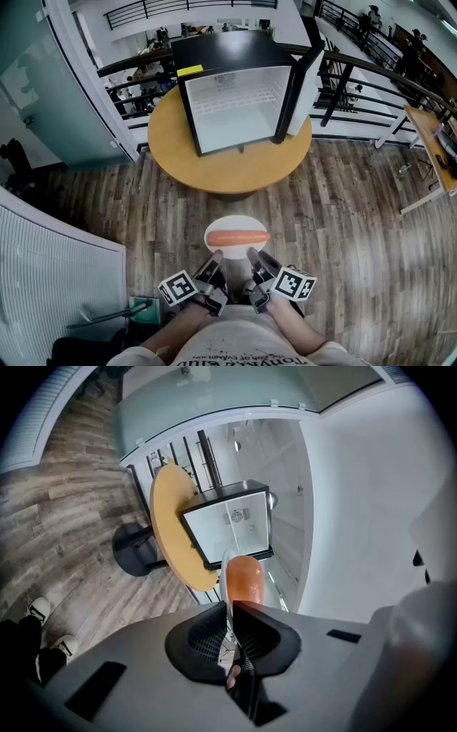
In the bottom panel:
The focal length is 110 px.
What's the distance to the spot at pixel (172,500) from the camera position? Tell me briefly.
Relative to the camera, the spot at pixel (172,500) sits at a depth of 49.0 cm.
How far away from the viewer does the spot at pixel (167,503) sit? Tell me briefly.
The camera sees the spot at pixel (167,503) at a depth of 43.6 cm.
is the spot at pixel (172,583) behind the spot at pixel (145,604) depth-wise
Yes
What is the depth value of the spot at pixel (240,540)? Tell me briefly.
From the lens, the spot at pixel (240,540) is about 83.3 cm away.
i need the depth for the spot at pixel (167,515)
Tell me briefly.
The camera is separated from the spot at pixel (167,515) by 42.3 cm.
